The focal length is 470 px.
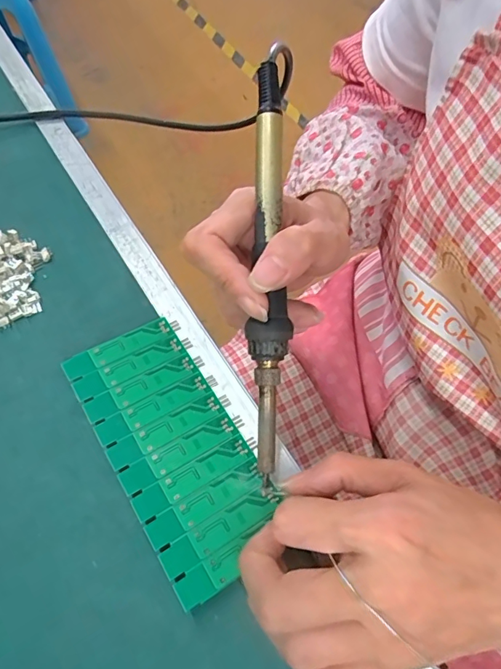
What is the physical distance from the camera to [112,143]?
1.567 metres

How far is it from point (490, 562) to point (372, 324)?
254 mm

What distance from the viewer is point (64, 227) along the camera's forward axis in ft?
1.012

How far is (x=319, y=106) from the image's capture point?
233.6 cm

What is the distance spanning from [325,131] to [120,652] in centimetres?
33.4

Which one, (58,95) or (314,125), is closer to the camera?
(314,125)

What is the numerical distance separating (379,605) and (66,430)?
0.551ft

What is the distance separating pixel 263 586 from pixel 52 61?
5.383 feet

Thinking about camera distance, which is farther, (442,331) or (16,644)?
(442,331)

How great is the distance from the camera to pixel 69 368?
249 mm

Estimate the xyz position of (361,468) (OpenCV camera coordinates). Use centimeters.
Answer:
(5.0, 6.1, 21.1)

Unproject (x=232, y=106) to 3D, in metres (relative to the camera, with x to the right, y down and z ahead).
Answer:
(-0.066, -0.828, 1.699)

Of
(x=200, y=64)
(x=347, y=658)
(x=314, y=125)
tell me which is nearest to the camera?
(x=347, y=658)

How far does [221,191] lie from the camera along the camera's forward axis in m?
1.450

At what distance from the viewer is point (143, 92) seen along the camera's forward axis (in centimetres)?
173.1

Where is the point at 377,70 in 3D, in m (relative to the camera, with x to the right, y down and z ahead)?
(0.094, -0.194, 0.344)

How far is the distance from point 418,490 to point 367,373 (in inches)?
8.40

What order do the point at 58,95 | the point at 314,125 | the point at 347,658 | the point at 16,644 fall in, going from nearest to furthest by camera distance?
the point at 347,658 < the point at 16,644 < the point at 314,125 < the point at 58,95

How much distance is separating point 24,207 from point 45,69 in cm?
135.7

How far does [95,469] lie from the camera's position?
23.5 centimetres

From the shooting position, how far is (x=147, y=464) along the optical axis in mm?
228

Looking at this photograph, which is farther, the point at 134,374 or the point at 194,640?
the point at 134,374

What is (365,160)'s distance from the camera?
0.302 meters
